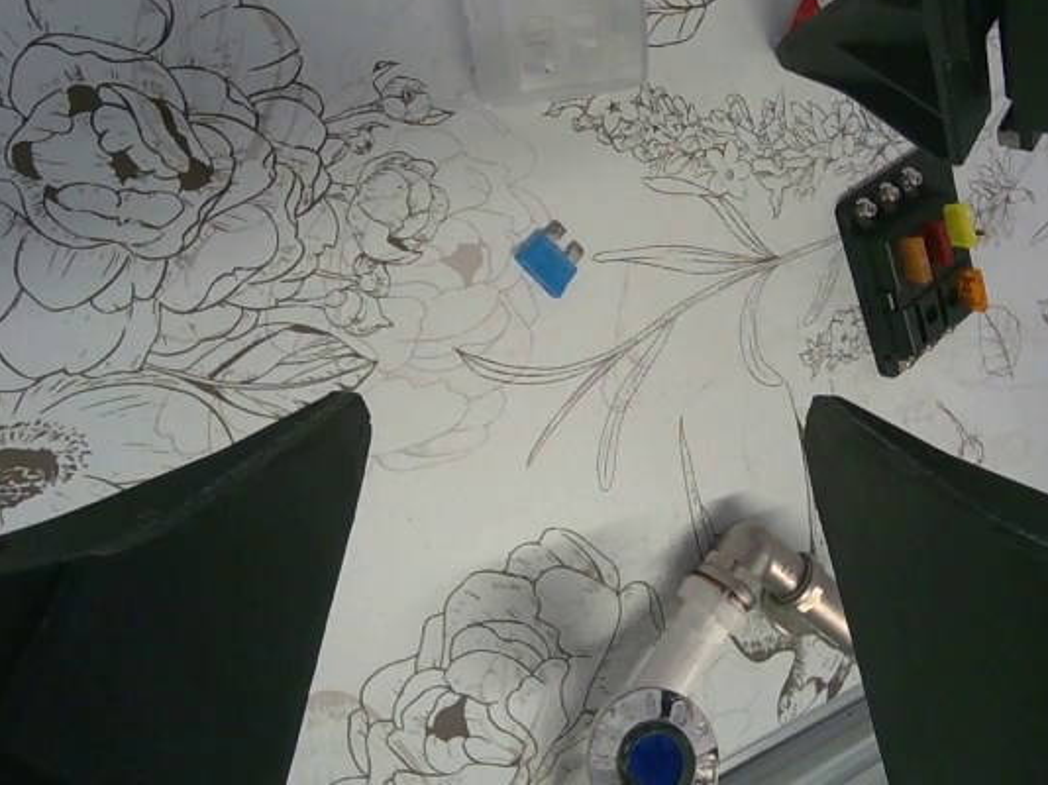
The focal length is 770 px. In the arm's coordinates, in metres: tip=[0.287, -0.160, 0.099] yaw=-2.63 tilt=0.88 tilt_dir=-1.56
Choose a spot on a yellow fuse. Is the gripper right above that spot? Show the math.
Yellow fuse: pixel (960, 226)
Going straight down, the gripper lands at: (411, 339)
Offset right in the picture: about 0.221 m
Offset up in the picture: about 0.033 m
Picture right, in the arm's axes = (cos(yaw), sin(yaw)) = (cos(-2.63), sin(-2.63)) = (-0.872, -0.490)
Picture up, in the arm's axes = (-sin(yaw), cos(yaw)) = (0.490, -0.872)
Move = offset right * picture right + offset up * picture up = 0.221 * (-0.872, -0.490) + 0.033 * (0.490, -0.872) = (-0.177, -0.137) m
Goal = tip + move = (0.287, -0.160) + (-0.177, -0.137) = (0.110, -0.297) m
Distance to move = sqrt((-0.177)^2 + (-0.137)^2) = 0.224 m
Lined up (within 0.02 m)? 0.224 >= 0.02, so no
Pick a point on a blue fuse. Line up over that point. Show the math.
Blue fuse: pixel (550, 263)
Going straight down, the gripper lands at: (411, 339)
Offset right in the picture: about 0.045 m
Offset up in the picture: about 0.022 m
Picture right, in the arm's axes = (cos(yaw), sin(yaw)) = (cos(-2.63), sin(-2.63)) = (-0.872, -0.490)
Picture up, in the arm's axes = (-sin(yaw), cos(yaw)) = (0.490, -0.872)
Move = offset right * picture right + offset up * picture up = 0.045 * (-0.872, -0.490) + 0.022 * (0.490, -0.872) = (-0.028, -0.041) m
Goal = tip + move = (0.287, -0.160) + (-0.028, -0.041) = (0.259, -0.201) m
Distance to move = sqrt((-0.028)^2 + (-0.041)^2) = 0.050 m
Lined up already (within 0.02 m)? 0.050 >= 0.02, so no
